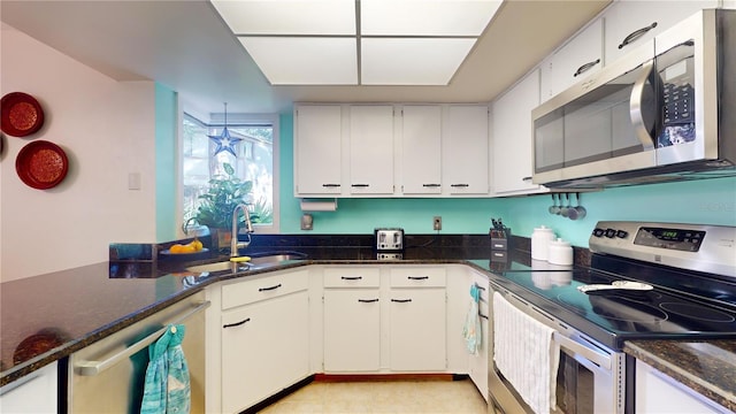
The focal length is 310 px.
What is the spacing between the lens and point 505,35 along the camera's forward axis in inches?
61.8

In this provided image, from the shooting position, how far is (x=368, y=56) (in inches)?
70.2

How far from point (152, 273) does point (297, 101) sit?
5.16 feet

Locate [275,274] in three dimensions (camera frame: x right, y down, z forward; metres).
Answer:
(-0.59, 0.43, 1.97)

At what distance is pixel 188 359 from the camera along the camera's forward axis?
1.44 m

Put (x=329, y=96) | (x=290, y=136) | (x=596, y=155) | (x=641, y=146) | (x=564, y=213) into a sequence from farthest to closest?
(x=290, y=136)
(x=329, y=96)
(x=564, y=213)
(x=596, y=155)
(x=641, y=146)

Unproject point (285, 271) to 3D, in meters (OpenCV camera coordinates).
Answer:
(-0.54, 0.43, 2.03)

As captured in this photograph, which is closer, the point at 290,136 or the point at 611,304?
the point at 611,304

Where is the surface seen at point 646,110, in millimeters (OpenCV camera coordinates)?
(826, -284, 919)

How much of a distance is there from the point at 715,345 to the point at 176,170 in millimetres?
2846

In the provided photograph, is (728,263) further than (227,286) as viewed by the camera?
No

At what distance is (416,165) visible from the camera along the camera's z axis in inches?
100

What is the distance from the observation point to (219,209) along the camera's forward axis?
7.93 ft

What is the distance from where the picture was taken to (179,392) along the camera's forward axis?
1.20 metres

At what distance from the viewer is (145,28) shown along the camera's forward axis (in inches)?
58.7

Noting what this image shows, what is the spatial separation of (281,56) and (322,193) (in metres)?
1.08

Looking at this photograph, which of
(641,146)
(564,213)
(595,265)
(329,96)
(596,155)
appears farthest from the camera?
(329,96)

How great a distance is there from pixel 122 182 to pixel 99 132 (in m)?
0.36

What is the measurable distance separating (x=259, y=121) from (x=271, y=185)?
23.6 inches

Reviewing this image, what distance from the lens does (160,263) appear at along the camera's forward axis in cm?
202

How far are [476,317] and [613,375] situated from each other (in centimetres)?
106

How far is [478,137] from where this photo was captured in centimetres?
256
